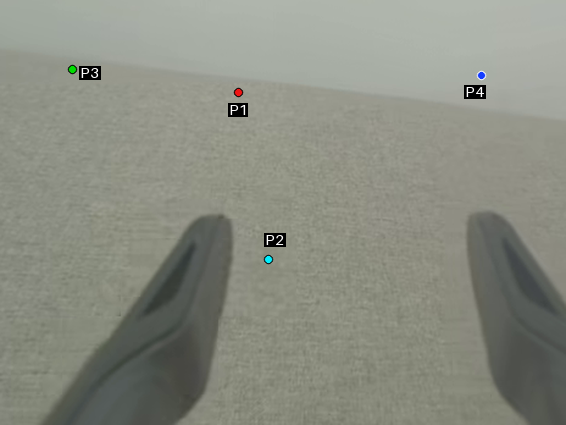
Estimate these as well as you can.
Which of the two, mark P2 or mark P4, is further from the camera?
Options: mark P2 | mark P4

mark P4

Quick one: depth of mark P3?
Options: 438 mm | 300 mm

438 mm

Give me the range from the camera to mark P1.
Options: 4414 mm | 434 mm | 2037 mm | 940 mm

434 mm

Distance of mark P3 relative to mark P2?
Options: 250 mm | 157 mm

250 mm

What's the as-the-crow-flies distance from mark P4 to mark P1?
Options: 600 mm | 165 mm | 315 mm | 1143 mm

315 mm

